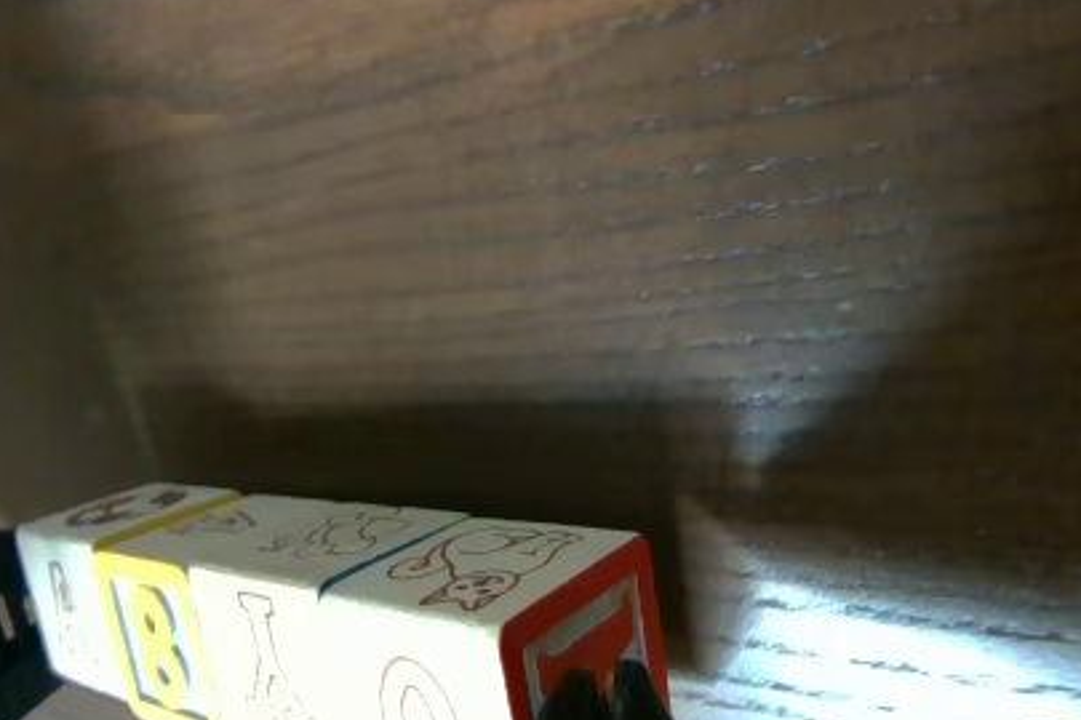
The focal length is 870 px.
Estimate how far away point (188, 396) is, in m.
0.17
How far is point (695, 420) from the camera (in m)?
0.11
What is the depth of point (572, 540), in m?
0.11
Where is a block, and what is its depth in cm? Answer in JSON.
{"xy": [503, 606], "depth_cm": 9.3}
